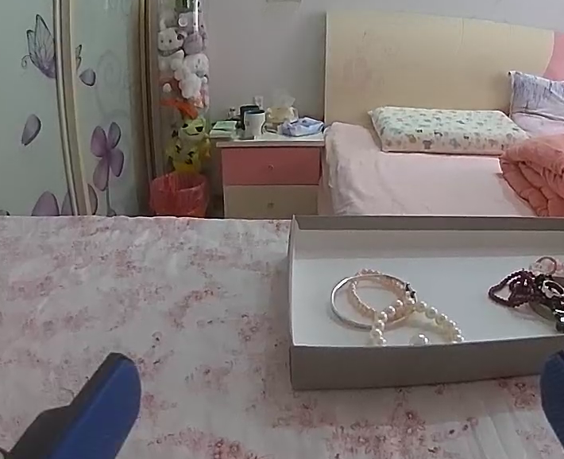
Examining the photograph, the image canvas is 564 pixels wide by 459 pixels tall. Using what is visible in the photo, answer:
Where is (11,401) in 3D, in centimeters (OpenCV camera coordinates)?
(-18.4, 11.3, 27.6)

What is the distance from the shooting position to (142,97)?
2298mm

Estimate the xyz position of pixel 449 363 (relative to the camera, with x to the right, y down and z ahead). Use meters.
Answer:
(0.103, 0.084, 0.285)

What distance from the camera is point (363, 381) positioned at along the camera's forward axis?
0.957ft

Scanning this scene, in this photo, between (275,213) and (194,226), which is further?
(275,213)

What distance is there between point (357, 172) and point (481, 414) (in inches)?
58.47

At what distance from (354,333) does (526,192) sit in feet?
4.466

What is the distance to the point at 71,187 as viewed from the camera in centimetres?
162.3

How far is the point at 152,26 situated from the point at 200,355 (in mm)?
2258

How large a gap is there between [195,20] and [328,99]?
73.8 centimetres

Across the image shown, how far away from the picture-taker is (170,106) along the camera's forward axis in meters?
2.208

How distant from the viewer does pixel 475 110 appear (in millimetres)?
2255

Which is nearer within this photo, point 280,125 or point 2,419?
point 2,419

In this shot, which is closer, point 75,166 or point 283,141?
point 75,166

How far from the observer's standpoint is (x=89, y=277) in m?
0.436

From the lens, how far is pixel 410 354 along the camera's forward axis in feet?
0.925

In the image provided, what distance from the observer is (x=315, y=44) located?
2262mm

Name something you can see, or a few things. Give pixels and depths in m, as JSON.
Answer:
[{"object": "nightstand", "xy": [268, 173], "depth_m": 2.138}, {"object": "shallow grey tray", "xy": [447, 359], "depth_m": 0.283}, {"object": "bed", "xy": [492, 175], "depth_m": 1.667}]
